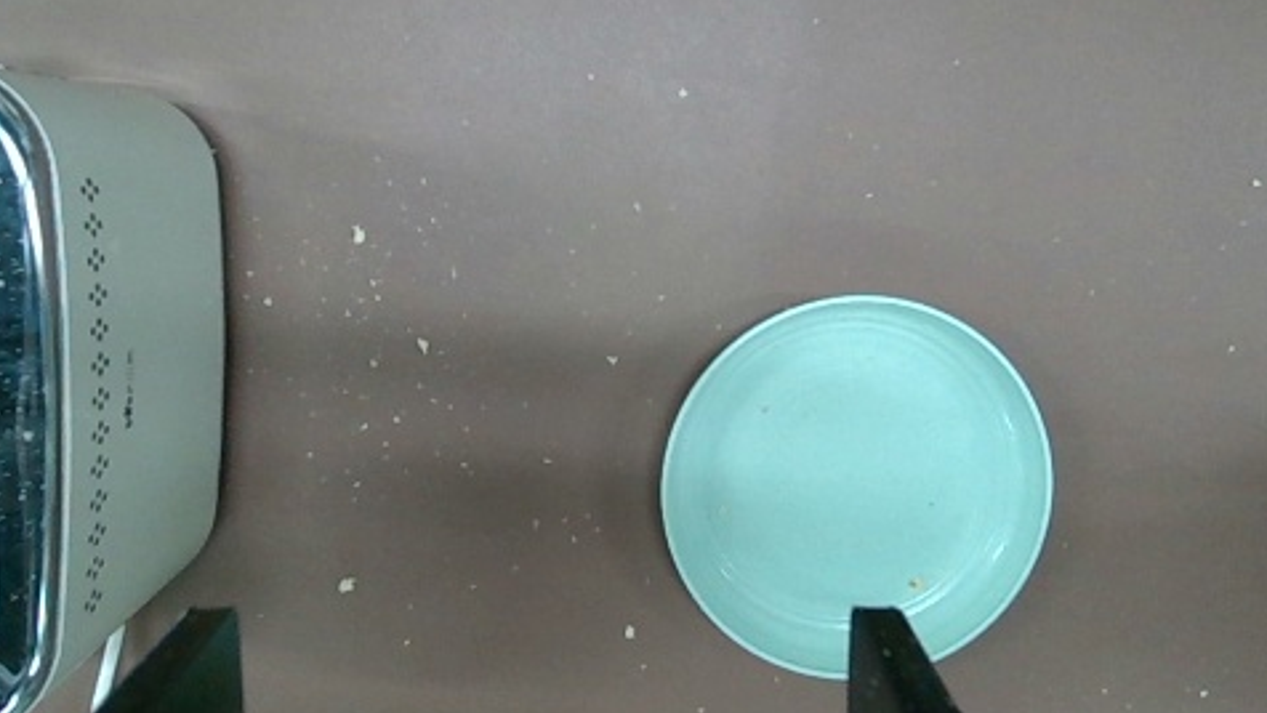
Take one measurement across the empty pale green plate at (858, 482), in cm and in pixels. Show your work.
True size ≈ 20.1 cm
Edges: (665, 525), (1050, 443)
Apparent size = sqrt((1050 - 665)^2 + (525 - 443)^2) = 394 px
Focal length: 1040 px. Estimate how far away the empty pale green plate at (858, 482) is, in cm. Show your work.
Distance = focal length * true size / apparent size = 1040 * 20.1 / 394 = 53.1 cm
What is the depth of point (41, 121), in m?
0.36
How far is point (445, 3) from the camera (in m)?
0.53
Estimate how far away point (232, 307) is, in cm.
53.3
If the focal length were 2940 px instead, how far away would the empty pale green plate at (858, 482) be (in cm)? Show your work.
Distance = focal length * true size / apparent size = 2940 * 20.1 / 394 = 150.0 cm
